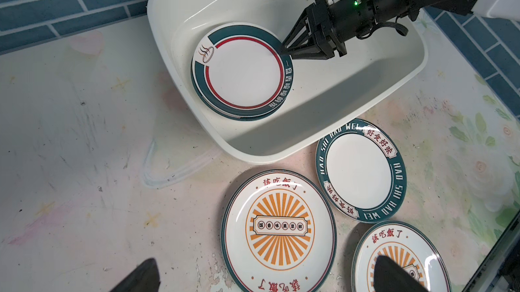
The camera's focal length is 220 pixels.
- forward distance from the jaw tips along the gripper's axis to the lettered plate @ 279,235: 17.7 centimetres
- L/R of the lettered plate @ 279,235 w.r.t. gripper: right
